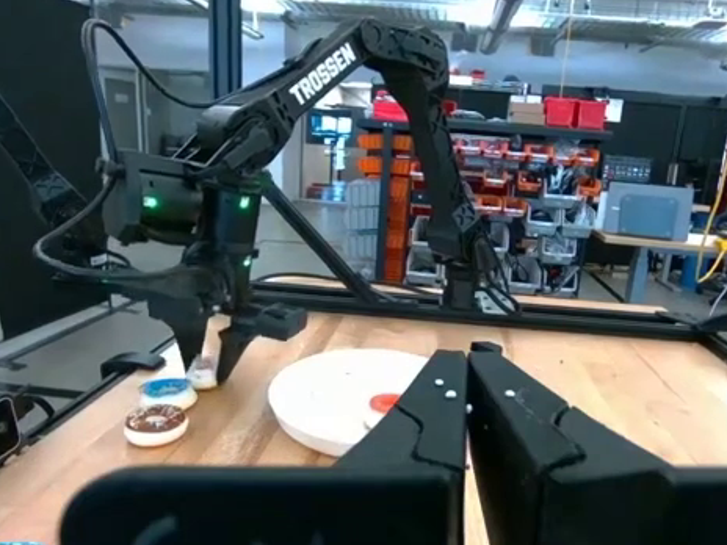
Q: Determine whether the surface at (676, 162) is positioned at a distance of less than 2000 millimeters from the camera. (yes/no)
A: No
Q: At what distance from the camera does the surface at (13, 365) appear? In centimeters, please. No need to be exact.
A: ~241 centimeters
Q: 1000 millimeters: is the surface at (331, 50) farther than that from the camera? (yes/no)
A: No
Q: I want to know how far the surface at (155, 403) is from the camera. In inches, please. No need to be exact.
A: ~19 inches
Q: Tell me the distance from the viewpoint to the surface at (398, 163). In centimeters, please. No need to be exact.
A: ~281 centimeters
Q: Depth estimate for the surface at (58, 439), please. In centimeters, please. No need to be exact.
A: ~44 centimeters
